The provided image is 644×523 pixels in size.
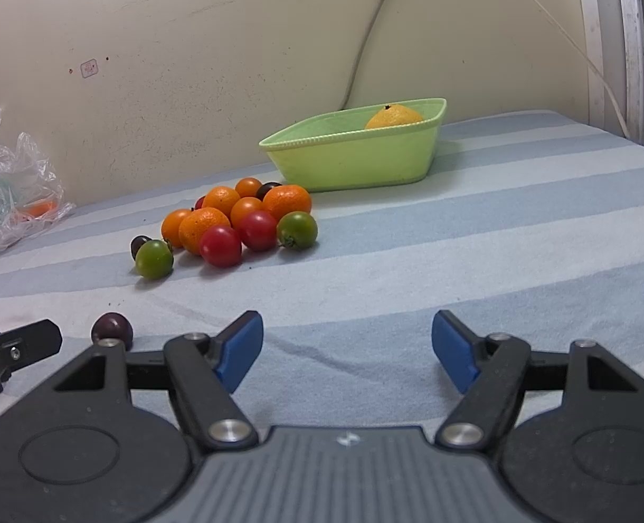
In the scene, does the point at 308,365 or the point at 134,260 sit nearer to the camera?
the point at 308,365

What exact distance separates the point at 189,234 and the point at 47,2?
527 millimetres

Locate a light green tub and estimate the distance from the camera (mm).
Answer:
(356, 150), 310 mm

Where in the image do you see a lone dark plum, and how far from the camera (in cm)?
(113,331), 20.1 cm

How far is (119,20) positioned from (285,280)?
485mm

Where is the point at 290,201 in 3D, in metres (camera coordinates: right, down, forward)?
(-0.023, -0.044, 0.288)

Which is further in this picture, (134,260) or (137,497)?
(134,260)

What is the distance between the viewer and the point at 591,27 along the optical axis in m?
0.380

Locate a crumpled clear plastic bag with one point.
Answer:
[7,192]

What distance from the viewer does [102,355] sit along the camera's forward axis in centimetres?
8.0

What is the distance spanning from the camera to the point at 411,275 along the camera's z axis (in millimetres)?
212

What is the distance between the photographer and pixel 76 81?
18.79 inches

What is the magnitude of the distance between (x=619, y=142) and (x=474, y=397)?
0.385 metres

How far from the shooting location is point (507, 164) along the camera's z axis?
1.026ft

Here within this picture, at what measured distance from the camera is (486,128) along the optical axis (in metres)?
0.429

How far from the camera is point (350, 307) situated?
201 millimetres

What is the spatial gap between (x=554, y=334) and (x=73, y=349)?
0.909 ft

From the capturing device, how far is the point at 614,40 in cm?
36.6

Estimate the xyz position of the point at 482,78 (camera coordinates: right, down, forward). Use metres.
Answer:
(0.217, -0.245, 0.460)

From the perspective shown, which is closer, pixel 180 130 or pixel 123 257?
pixel 123 257
